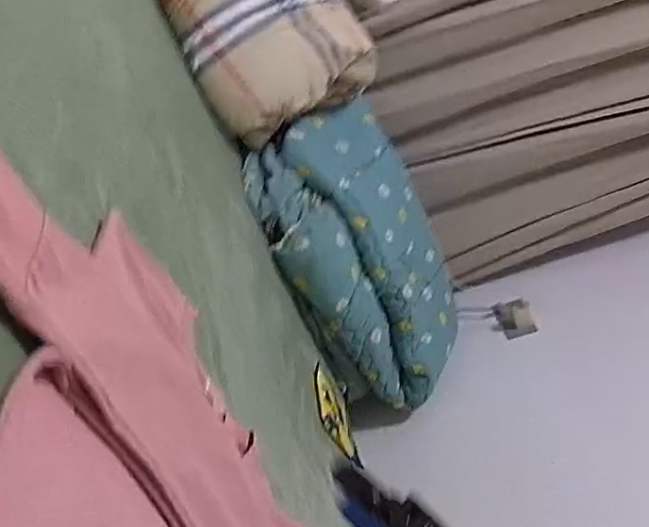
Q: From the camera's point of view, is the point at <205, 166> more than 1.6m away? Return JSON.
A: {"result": false}
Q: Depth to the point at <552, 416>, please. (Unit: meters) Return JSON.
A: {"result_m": 1.524}
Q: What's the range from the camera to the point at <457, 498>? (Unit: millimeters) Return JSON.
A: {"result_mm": 1397}
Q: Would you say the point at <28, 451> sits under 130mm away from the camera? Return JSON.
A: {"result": false}
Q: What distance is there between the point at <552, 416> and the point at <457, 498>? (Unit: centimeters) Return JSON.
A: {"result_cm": 31.0}
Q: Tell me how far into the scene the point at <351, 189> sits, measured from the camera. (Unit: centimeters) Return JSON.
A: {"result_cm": 150.9}
